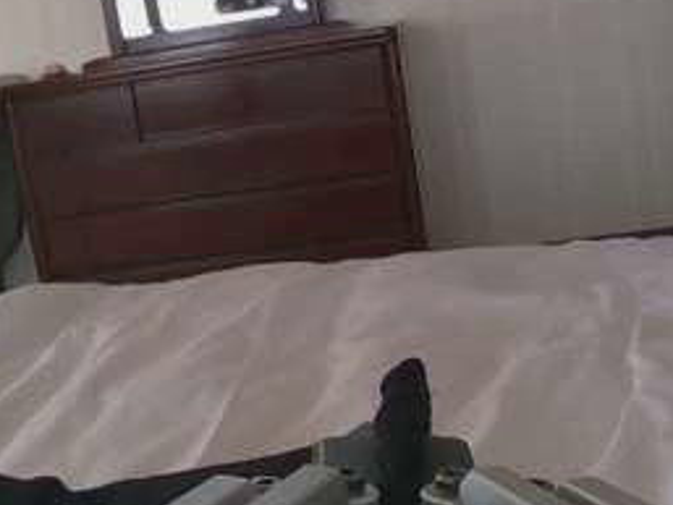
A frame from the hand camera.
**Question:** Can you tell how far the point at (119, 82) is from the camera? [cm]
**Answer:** Approx. 288 centimeters

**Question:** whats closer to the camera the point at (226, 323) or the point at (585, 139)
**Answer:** The point at (226, 323)

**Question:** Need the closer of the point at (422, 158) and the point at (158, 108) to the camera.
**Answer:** The point at (158, 108)

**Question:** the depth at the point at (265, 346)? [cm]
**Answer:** Approx. 112 centimeters

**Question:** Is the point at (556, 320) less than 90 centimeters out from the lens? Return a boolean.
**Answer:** False

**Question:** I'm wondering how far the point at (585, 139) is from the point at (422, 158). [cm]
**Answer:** Approx. 52 centimeters

